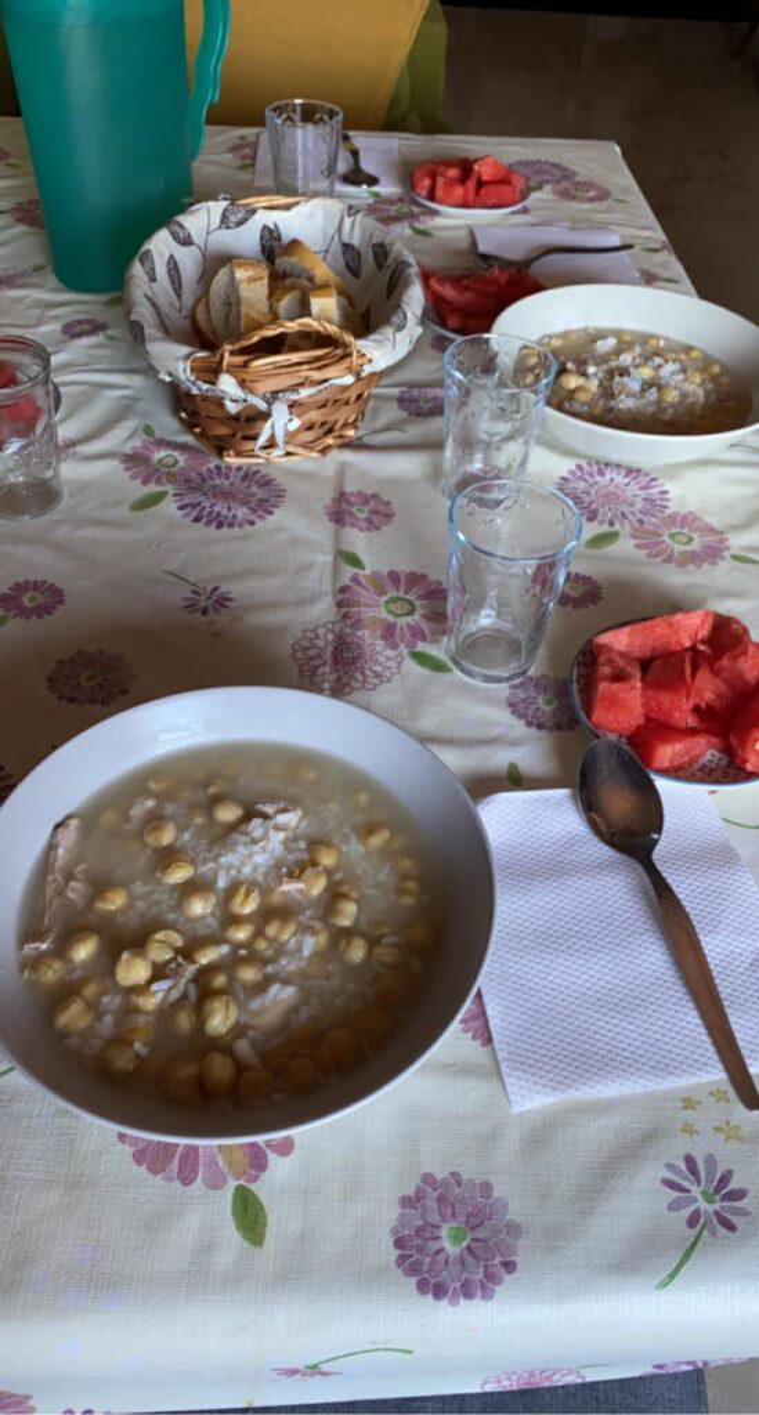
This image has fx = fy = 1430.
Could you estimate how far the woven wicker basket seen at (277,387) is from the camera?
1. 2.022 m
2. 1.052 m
2
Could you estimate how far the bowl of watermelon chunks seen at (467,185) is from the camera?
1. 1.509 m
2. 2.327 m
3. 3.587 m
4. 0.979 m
1
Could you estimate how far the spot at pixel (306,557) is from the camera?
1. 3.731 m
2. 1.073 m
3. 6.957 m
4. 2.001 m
2
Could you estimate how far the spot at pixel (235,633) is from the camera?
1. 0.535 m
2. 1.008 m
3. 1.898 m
2
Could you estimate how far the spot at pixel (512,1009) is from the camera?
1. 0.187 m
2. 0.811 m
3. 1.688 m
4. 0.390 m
2
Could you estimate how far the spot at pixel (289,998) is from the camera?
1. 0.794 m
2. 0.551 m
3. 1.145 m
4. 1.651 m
1
